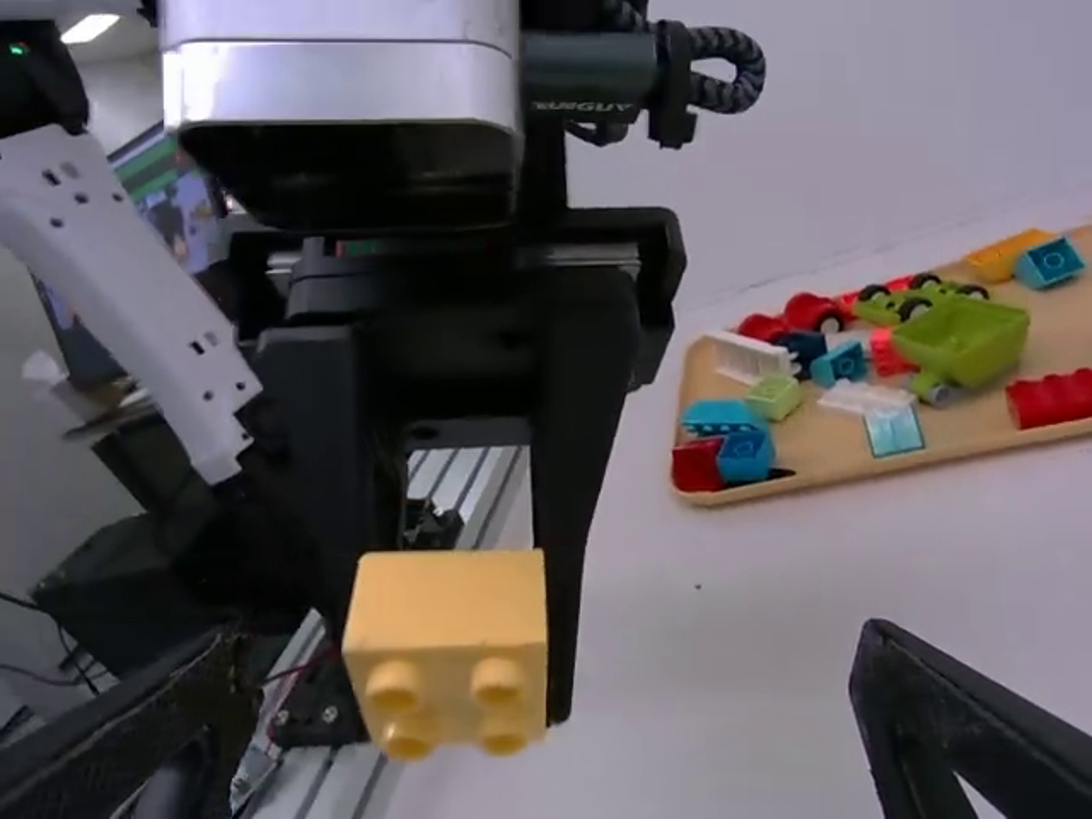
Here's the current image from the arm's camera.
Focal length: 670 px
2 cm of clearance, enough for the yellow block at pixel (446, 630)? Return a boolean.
False
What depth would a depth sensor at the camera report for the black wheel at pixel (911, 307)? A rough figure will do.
51 cm
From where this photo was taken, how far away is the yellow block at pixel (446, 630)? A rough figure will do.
10 cm
